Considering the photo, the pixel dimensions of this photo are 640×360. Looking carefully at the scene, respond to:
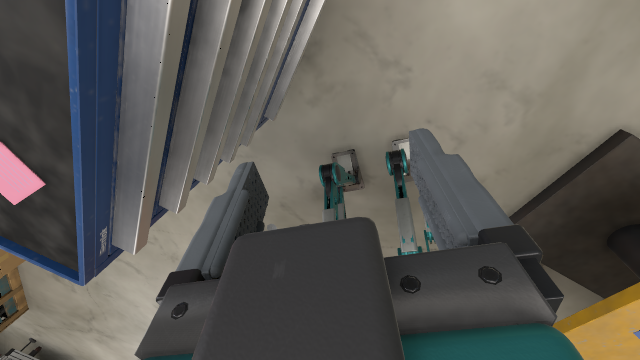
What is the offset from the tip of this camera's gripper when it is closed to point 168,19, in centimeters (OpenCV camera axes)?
(-12.4, -11.6, 5.1)

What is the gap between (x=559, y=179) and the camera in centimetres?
112.0

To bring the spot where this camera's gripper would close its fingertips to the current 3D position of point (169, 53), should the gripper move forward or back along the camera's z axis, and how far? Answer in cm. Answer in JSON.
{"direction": "forward", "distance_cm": 7.1}

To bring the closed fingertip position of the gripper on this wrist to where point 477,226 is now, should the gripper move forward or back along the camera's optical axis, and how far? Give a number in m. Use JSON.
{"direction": "back", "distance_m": 0.073}

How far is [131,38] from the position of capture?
22.1 centimetres

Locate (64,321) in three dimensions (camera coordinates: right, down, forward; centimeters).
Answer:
(-269.7, 149.3, 286.0)

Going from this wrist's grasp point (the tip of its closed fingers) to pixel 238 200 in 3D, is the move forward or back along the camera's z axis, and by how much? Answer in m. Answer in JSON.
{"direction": "back", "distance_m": 0.030}

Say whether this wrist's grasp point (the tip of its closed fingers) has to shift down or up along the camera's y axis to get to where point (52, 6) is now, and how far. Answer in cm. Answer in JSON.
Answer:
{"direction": "up", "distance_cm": 11.3}

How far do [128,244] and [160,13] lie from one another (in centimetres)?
30.1

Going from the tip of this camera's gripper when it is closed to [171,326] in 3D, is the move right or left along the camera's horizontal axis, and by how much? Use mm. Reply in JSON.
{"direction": "left", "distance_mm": 46}

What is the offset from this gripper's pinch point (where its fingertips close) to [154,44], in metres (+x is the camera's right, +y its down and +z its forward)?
(-0.142, -0.103, 0.062)

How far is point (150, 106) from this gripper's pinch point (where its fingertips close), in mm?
198

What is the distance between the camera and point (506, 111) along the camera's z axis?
3.411 ft

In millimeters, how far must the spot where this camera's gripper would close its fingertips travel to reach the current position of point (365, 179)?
1169

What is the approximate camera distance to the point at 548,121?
103.0 cm

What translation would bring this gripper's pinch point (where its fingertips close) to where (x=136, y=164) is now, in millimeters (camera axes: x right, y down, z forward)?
(-204, -9, 133)

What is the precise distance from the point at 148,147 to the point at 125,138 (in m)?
0.025

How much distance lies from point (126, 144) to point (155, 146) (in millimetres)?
28

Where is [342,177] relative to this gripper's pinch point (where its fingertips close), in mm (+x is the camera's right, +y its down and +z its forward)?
(67, -1, 735)

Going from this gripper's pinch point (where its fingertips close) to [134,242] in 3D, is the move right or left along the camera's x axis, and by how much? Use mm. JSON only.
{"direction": "left", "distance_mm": 255}
